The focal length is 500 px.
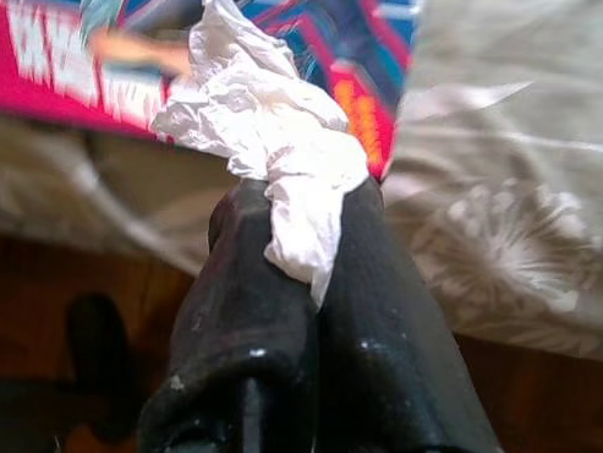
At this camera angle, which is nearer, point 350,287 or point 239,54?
point 350,287

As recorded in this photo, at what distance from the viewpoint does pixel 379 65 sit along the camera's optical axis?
0.727 ft

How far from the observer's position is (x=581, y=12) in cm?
23.6

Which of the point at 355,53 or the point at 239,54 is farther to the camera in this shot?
the point at 355,53

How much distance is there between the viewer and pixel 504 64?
9.23 inches

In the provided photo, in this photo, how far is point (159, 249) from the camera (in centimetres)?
27.2

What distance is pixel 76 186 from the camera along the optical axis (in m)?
0.256

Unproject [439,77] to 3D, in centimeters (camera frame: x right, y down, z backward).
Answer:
(6.5, -7.0, -23.0)

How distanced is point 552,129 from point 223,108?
0.653ft

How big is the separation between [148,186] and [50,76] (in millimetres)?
68

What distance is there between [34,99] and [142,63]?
0.175 ft

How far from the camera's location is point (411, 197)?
0.798ft

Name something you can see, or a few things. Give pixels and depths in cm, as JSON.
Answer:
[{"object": "crumpled white tissue", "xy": [264, 120], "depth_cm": 8.9}, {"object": "colourful comic book", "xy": [56, 59], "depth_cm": 22.2}]

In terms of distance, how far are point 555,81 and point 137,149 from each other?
0.207 metres

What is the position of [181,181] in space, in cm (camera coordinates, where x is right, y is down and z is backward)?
(-6.2, -2.3, -25.1)

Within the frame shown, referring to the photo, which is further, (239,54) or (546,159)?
(546,159)

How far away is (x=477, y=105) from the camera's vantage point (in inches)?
9.20

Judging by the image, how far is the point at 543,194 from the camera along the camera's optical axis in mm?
241
